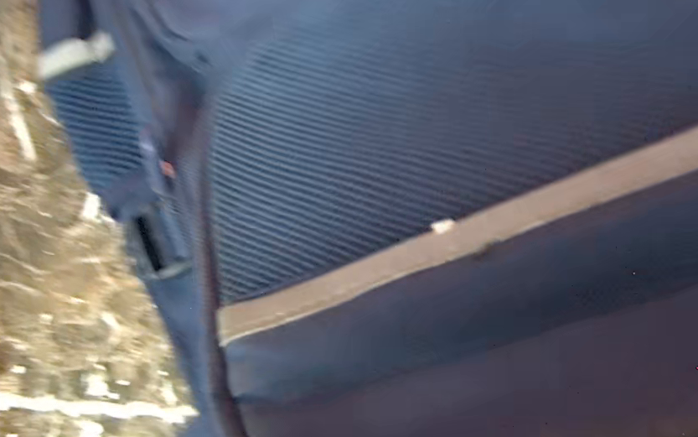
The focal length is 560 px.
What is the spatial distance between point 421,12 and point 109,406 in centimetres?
21.9

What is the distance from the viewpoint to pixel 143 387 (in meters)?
0.259

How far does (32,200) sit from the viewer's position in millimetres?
294

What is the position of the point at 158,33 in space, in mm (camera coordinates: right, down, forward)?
(-74, -66, 209)

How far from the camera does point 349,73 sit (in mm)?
171

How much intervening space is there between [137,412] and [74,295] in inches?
2.62

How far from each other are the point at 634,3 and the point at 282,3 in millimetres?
102

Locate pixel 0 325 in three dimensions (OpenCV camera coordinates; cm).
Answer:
(-19.3, 5.5, 29.3)

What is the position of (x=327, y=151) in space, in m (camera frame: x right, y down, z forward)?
(-0.007, -0.019, 0.170)

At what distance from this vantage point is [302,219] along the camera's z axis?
0.556 ft

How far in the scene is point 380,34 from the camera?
0.169 metres

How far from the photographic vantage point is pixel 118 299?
10.57 inches

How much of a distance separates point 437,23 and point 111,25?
144 millimetres

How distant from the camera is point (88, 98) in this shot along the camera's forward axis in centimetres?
23.8

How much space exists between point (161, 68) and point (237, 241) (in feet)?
0.264

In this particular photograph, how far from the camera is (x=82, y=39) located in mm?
239

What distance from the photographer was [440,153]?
0.518 feet
